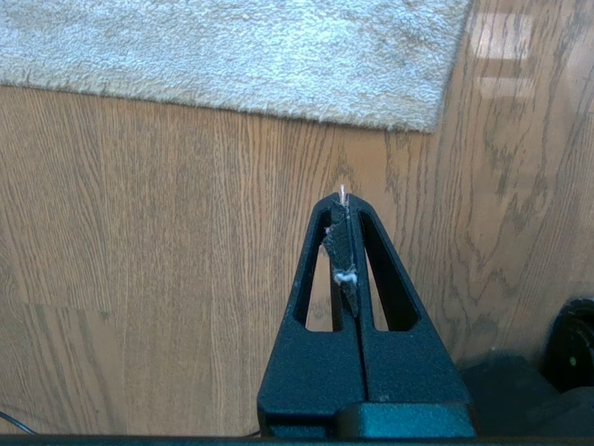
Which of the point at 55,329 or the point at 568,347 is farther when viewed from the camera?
the point at 55,329

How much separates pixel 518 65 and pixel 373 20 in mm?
156

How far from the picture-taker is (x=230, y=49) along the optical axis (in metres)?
0.39

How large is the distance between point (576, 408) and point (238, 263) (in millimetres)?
368

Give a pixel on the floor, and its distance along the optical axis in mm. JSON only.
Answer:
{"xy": [97, 248], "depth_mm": 504}

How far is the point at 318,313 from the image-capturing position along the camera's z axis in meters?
0.52

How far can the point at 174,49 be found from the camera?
1.299 feet

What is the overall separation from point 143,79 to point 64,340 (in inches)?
15.19

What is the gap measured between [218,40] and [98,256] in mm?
302

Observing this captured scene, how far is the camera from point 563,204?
0.45 m

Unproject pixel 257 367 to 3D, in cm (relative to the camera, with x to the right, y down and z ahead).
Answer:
(-5.5, 20.3, 56.5)

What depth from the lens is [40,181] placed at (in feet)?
1.55

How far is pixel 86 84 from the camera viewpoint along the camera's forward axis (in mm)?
417

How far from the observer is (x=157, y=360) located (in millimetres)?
572

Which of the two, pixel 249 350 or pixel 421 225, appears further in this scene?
pixel 249 350

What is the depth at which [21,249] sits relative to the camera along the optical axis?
1.681 feet

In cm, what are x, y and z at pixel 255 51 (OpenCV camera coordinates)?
(-4.0, -16.4, 38.8)

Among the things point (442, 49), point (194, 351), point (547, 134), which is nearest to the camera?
point (442, 49)
